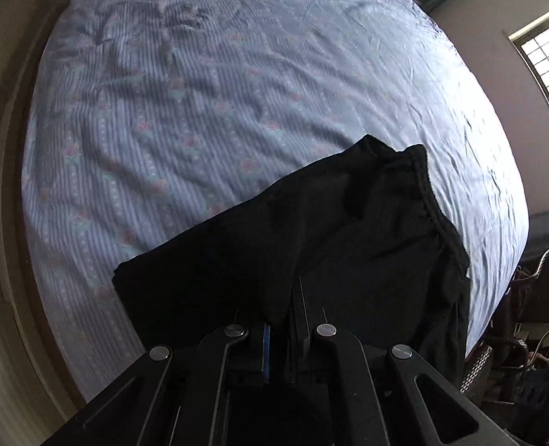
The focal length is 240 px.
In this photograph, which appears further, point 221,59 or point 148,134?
point 221,59

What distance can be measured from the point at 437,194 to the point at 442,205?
24 millimetres

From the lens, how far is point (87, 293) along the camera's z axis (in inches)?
7.04

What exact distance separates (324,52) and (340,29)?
130mm

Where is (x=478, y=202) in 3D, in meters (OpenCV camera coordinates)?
(0.520, -0.050, 0.456)

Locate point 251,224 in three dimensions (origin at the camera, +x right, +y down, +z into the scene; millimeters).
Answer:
(-14, 1, 141)

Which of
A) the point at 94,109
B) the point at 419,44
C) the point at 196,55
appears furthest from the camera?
the point at 419,44

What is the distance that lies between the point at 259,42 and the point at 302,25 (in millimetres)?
130

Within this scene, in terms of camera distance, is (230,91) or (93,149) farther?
(230,91)

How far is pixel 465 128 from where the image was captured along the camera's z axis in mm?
509

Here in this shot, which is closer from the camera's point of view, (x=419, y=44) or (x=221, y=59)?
(x=221, y=59)

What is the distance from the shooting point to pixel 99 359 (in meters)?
0.17

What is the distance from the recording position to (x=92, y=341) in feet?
0.56

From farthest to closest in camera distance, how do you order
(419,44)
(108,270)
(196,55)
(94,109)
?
(419,44)
(196,55)
(94,109)
(108,270)

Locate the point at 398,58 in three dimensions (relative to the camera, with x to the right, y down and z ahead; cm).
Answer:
(30.2, -40.4, 44.0)

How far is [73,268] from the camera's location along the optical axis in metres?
0.18

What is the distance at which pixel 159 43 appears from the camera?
260mm

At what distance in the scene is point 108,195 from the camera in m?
0.21

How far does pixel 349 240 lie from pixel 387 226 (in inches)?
1.98

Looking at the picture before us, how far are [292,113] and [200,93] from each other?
123 millimetres

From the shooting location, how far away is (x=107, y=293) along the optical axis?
0.19 meters

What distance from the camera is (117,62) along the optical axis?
237 millimetres

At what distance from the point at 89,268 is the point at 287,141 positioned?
265 millimetres
